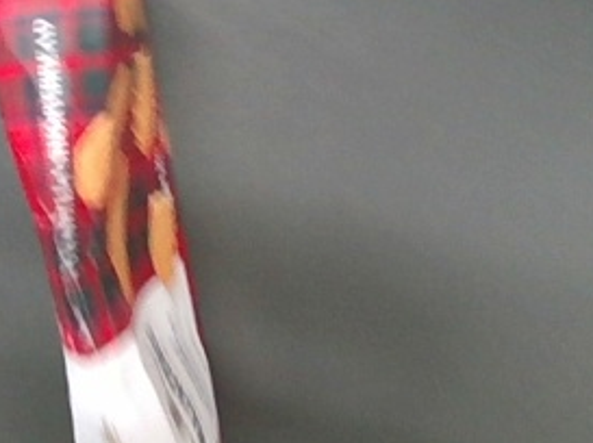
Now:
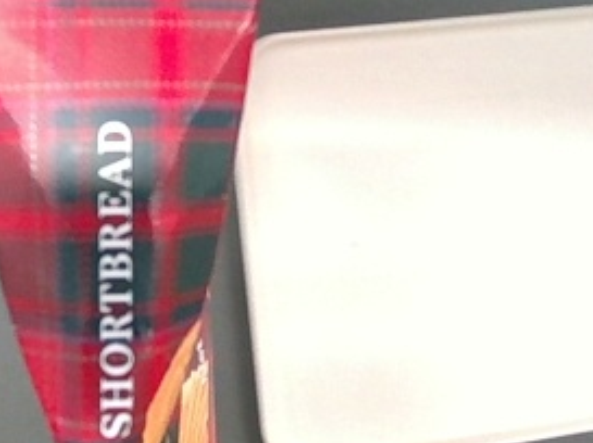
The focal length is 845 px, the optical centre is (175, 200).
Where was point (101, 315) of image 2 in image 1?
moved
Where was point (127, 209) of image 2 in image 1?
moved
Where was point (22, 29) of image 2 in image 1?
moved
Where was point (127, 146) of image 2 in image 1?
moved
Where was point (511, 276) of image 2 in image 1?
out of view
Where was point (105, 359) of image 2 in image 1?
moved
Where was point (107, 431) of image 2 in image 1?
moved
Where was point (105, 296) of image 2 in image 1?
moved
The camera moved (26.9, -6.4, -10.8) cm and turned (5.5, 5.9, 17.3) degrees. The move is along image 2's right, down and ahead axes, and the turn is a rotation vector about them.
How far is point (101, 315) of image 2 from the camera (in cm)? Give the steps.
In image 1: it moved, so can't triangulate
Depth ≈ 10.9 cm
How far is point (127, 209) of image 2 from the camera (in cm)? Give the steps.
In image 1: it moved, so can't triangulate
Depth ≈ 10.7 cm
